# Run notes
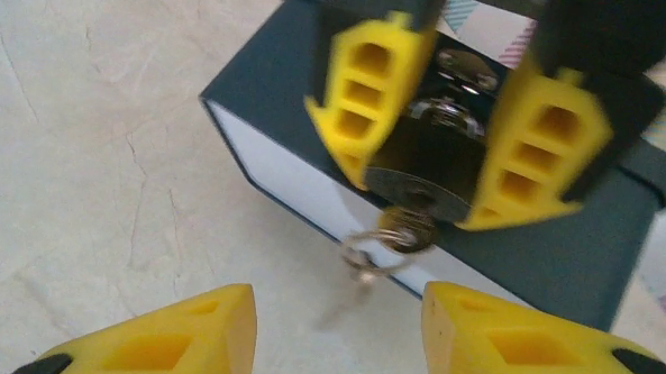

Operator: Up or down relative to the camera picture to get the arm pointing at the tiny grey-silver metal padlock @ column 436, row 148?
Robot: up
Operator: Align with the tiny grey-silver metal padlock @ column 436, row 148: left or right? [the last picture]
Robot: right
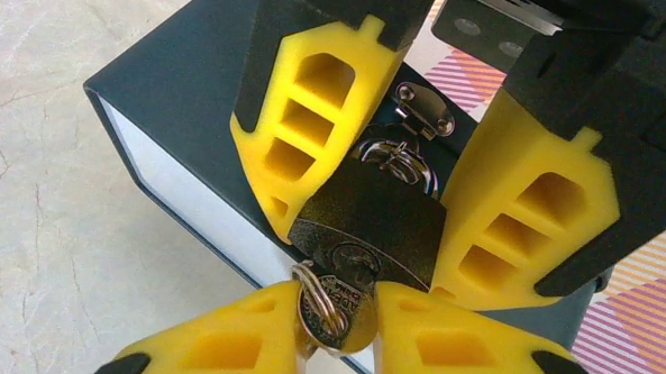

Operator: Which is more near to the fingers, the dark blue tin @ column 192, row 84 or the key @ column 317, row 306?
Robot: key
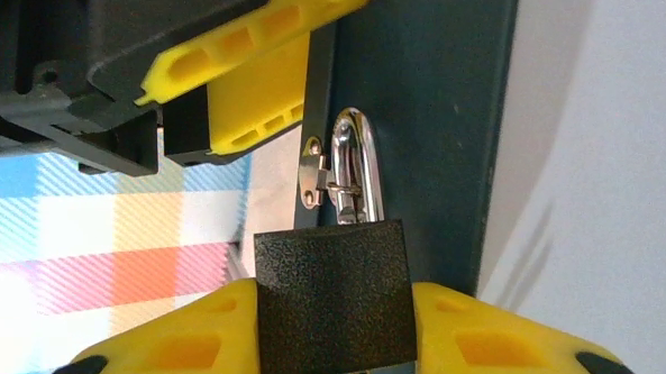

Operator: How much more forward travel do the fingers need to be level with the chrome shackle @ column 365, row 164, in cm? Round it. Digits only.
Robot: 3
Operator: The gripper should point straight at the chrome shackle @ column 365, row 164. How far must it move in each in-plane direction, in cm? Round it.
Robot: right: 1, then up: 2
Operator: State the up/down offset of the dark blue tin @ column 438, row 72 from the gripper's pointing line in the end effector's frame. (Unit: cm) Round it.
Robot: up: 4
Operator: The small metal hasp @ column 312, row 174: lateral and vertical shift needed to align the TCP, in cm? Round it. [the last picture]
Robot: left: 1, then up: 1
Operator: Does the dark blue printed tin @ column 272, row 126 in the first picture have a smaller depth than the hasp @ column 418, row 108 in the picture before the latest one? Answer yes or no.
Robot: no
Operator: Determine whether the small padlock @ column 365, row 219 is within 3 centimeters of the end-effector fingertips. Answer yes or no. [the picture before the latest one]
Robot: yes
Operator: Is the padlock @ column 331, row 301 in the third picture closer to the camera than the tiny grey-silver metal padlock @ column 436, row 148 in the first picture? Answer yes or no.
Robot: yes
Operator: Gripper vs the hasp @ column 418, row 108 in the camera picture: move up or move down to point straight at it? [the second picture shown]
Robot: up
